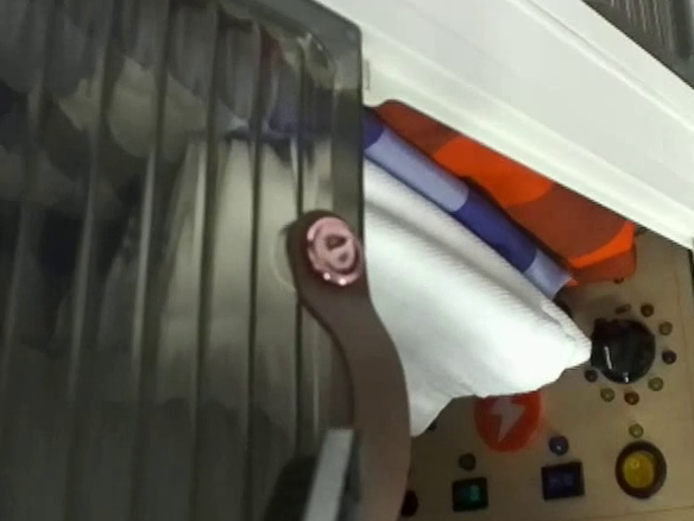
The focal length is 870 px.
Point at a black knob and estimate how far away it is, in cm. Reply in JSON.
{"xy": [622, 337], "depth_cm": 36.7}
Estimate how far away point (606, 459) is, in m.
0.367
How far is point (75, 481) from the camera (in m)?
0.151
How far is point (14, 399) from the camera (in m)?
0.148
